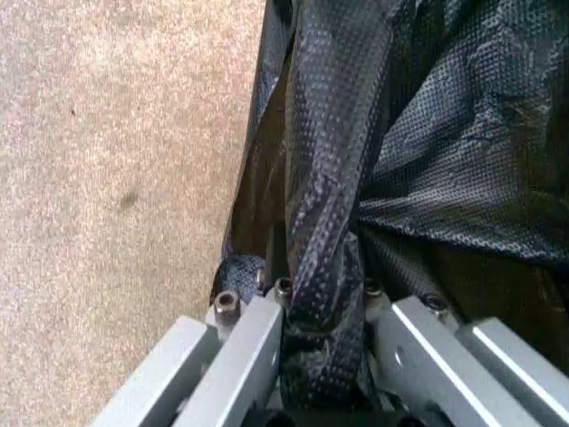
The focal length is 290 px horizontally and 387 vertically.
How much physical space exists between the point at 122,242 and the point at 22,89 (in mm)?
176

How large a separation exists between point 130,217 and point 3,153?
0.467 ft

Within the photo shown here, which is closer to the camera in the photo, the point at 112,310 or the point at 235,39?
the point at 112,310

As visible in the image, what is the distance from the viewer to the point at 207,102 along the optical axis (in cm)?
35.6

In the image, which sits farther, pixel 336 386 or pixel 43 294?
pixel 43 294

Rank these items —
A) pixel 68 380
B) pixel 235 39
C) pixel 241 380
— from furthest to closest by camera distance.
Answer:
pixel 235 39 > pixel 68 380 > pixel 241 380

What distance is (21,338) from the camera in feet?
0.916

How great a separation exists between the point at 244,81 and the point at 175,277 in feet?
0.644

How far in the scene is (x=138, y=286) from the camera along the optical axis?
30.6 centimetres

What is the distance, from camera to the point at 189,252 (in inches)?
12.63

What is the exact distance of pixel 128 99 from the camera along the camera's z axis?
34.2 cm

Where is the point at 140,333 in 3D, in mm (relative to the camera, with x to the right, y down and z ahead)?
(-147, 92, 298)

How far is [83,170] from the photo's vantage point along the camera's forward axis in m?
0.320

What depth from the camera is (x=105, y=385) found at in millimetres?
283

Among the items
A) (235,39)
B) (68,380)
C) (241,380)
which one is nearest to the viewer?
(241,380)

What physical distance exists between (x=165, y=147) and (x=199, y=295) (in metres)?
0.135

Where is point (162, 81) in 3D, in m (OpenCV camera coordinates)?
(-0.147, -0.119, 0.352)

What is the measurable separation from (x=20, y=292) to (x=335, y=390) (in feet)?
1.129

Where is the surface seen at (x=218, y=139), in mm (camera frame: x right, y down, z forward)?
(-78, -66, 350)

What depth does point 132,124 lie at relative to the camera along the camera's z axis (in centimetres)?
33.8

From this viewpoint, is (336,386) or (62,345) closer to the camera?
(336,386)

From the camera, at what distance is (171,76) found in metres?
0.355

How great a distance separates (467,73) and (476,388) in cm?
10.5
